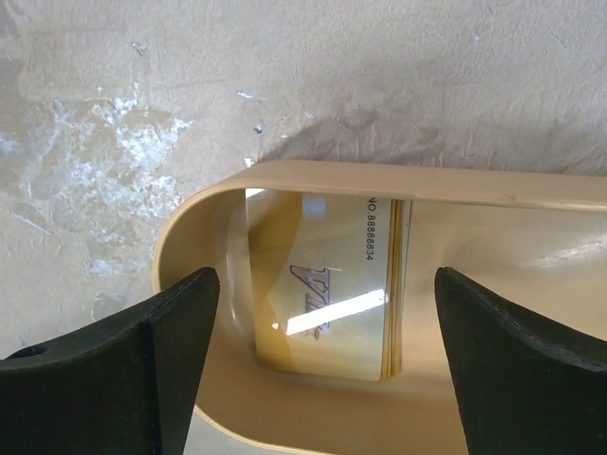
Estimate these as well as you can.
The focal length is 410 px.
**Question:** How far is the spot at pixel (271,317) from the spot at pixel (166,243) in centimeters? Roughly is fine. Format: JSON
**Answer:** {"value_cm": 6}

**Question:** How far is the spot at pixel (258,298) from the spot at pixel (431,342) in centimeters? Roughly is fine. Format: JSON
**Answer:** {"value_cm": 7}

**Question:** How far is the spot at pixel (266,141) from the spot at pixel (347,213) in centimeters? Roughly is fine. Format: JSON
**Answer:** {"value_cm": 4}

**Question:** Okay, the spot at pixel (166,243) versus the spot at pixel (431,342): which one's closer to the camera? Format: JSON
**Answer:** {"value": "spot at pixel (166,243)"}

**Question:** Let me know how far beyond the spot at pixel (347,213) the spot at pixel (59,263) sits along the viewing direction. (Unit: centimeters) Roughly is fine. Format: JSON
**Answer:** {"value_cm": 5}

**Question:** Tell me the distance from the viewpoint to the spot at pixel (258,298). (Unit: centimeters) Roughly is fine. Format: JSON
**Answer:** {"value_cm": 17}

